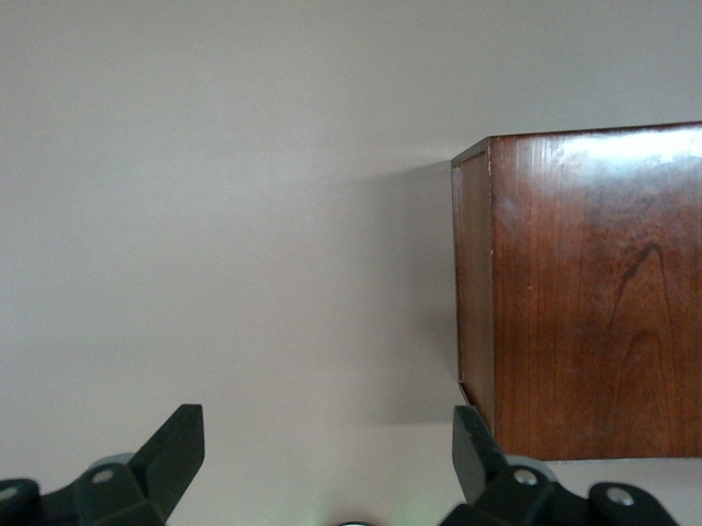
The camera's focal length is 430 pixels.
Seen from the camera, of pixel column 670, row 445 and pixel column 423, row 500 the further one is pixel column 423, row 500.
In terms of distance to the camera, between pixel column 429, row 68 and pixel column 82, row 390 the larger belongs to pixel column 82, row 390.
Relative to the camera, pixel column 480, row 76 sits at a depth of 601 millimeters.
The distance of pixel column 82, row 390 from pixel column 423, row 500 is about 597 millimeters.
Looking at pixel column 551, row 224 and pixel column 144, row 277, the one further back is pixel column 144, row 277.
